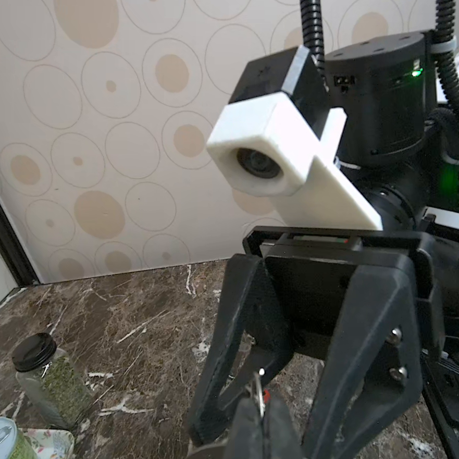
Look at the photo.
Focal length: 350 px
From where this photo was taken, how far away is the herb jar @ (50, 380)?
Around 39.1 cm.
